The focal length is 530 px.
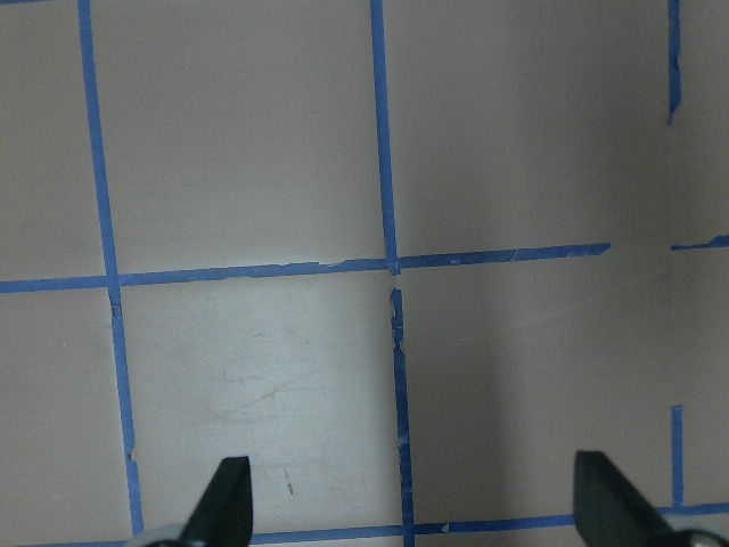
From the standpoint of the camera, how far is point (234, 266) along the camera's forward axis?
1.480ft

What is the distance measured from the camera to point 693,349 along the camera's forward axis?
459mm

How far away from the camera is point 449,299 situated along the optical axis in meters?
0.454

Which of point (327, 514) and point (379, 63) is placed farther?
point (327, 514)

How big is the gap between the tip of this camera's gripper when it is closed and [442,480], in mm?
336

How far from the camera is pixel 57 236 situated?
448mm

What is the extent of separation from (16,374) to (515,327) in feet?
1.428

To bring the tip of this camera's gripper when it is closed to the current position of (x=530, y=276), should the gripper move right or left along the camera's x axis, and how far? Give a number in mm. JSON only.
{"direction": "right", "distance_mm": 127}

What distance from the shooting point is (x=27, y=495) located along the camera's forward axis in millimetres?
468

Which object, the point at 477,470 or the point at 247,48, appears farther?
the point at 477,470

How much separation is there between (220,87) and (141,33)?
0.077 m

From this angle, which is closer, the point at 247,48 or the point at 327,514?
the point at 247,48

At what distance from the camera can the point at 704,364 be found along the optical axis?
0.460m

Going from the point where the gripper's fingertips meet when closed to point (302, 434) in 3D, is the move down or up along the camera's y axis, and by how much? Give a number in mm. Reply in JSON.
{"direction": "down", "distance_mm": 82}

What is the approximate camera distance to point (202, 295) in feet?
1.487

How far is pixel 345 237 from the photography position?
0.449 m

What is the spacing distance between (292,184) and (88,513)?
34.5 cm

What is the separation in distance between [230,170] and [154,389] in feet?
0.659

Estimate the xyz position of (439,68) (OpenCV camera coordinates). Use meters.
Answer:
(0.059, -0.171, 0.437)

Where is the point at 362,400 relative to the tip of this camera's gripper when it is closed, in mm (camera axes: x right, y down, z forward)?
(-17, 52, 301)

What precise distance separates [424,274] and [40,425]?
361mm

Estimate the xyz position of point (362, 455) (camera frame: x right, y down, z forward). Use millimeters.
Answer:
(-4, 158, 466)

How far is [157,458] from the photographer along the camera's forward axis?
1.528ft

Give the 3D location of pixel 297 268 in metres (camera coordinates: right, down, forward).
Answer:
(-0.060, -0.006, 0.451)

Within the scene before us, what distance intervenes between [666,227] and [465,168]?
0.589 feet
